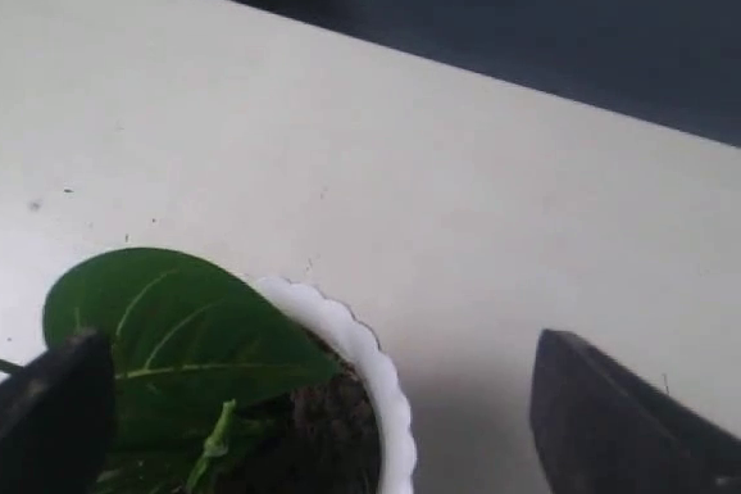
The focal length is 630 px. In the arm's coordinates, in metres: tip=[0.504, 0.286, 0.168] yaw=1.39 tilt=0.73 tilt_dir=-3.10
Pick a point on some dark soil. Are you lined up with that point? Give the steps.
Dark soil: pixel (307, 488)
Where the gripper would land, going straight down: (382, 405)
Error right in the image ≈ -0.030 m
Error up in the image ≈ -0.028 m
Image right, in the arm's axes = (cos(yaw), sin(yaw)) = (cos(1.39), sin(1.39)) = (0.180, 0.984)
Image up, in the arm's axes = (-sin(yaw), cos(yaw)) = (-0.984, 0.180)
Move = error right × image right + error up × image up = -0.030 × (0.180, 0.984) + (-0.028) × (-0.984, 0.180) = (0.022, -0.035) m
Target = tip + move = (0.504, 0.286) + (0.022, -0.035) = (0.526, 0.251) m
Length of the move = √(0.022² + (-0.035)²) = 0.041 m
Lined up (within 0.02 m)? 0.041 ≥ 0.02, so no
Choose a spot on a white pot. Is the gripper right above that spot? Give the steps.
White pot: pixel (300, 302)
Where the gripper would land, going straight down: (382, 405)
Error right in the image ≈ -0.031 m
Error up in the image ≈ 0.037 m
Image right, in the arm's axes = (cos(yaw), sin(yaw)) = (cos(1.39), sin(1.39)) = (0.180, 0.984)
Image up, in the arm's axes = (-sin(yaw), cos(yaw)) = (-0.984, 0.180)
Move = error right × image right + error up × image up = -0.031 × (0.180, 0.984) + 0.037 × (-0.984, 0.180) = (-0.042, -0.024) m
Target = tip + move = (0.504, 0.286) + (-0.042, -0.024) = (0.462, 0.262) m
Length of the move = √((-0.042)² + (-0.024)²) = 0.048 m
Lined up (within 0.02 m)? 0.048 ≥ 0.02, so no
